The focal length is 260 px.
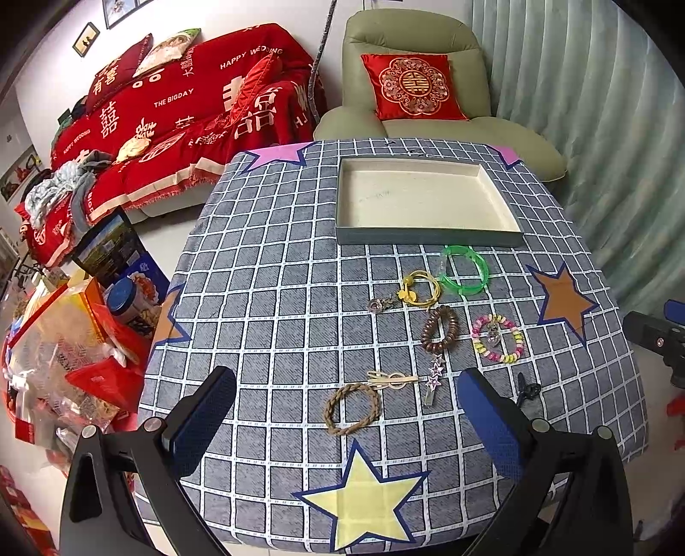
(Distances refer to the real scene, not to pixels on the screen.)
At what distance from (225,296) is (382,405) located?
245mm

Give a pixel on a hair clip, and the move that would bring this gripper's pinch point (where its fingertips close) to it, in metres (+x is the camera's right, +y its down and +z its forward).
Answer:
(392, 380), offset (0.049, 0.057, 0.133)

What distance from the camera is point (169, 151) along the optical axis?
35.44 inches

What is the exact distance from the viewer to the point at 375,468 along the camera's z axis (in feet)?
0.704

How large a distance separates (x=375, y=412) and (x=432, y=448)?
0.071m

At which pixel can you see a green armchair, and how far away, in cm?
[420,86], 83.6 cm

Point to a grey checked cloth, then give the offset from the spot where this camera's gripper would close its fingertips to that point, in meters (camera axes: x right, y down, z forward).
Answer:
[266, 300], offset (-0.102, -0.025, 0.197)

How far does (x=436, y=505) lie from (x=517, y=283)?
0.992 ft

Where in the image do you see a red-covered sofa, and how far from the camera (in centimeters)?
(171, 120), 110.5 centimeters

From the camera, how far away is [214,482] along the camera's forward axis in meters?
0.203

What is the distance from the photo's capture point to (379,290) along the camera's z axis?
12.82 inches

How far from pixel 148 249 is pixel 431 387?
1528 mm

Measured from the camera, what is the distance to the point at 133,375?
37.1cm

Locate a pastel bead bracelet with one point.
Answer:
(499, 338)

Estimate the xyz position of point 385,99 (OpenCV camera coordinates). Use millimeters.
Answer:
(169, -811, 884)

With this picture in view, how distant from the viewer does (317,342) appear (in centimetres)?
29.4

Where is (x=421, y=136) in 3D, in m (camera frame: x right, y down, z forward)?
(0.272, -0.563, 0.803)

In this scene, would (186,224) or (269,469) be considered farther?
(186,224)

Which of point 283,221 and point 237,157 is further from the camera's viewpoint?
point 237,157

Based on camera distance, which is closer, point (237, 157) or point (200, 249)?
point (200, 249)

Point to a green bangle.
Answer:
(465, 270)

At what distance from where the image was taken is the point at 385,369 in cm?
27.2

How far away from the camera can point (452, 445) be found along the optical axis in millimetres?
219
